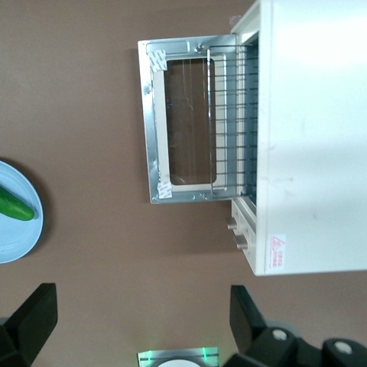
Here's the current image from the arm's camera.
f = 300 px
sideways offset of the oven at (325, 138) from fingertips:
Right: 20.3 centimetres
the oven at (325, 138) distance along gripper axis:
22.0 centimetres
Up or down in image to aim the fingers at the oven at (325, 138):
Up
